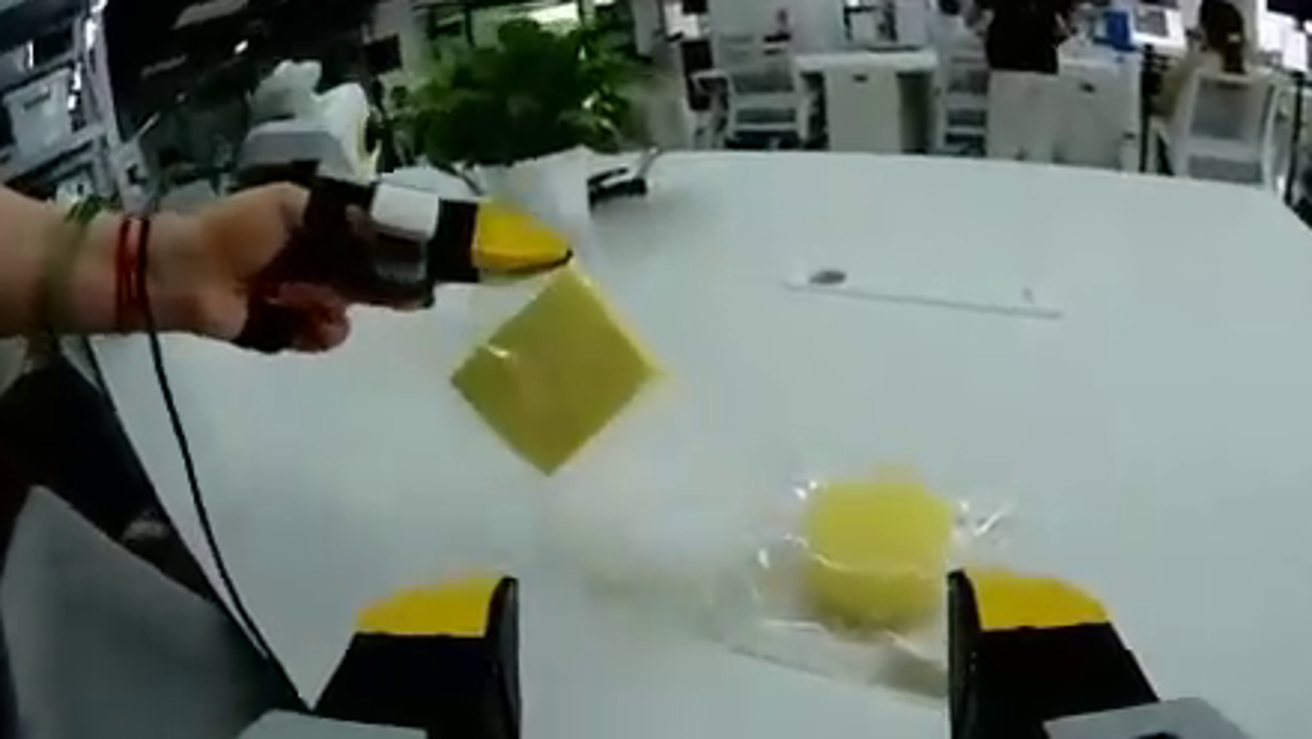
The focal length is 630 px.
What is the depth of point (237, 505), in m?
0.393
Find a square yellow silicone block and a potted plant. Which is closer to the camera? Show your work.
Square yellow silicone block: at (559, 368), depth ≈ 28.7 cm
Potted plant: at (511, 114), depth ≈ 76.2 cm
Comparison: 28.7 < 76.2
Closer to the camera: square yellow silicone block
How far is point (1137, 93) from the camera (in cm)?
265.6
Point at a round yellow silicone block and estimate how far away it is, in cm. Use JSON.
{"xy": [878, 531], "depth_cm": 29.4}
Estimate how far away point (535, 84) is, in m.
0.780
